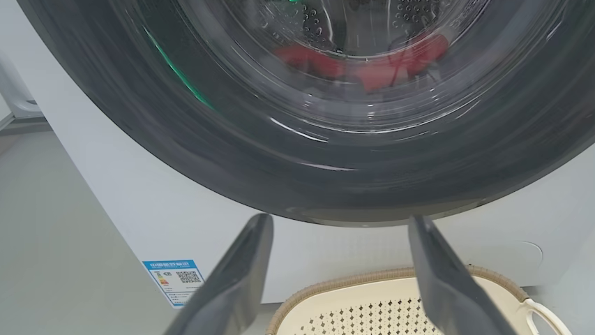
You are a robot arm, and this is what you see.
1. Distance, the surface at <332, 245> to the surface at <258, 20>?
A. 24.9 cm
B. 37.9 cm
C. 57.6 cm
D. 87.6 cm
A. 24.9 cm
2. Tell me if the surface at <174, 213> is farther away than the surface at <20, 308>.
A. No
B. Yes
A. No
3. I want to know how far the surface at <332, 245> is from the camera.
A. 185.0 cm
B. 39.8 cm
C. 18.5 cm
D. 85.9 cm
B. 39.8 cm
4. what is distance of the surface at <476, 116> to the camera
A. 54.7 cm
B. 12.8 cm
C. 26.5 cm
C. 26.5 cm
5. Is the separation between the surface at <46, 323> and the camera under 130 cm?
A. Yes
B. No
A. Yes
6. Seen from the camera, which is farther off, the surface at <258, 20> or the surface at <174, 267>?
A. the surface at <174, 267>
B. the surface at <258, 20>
A. the surface at <174, 267>
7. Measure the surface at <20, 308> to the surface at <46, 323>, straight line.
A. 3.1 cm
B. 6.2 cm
B. 6.2 cm
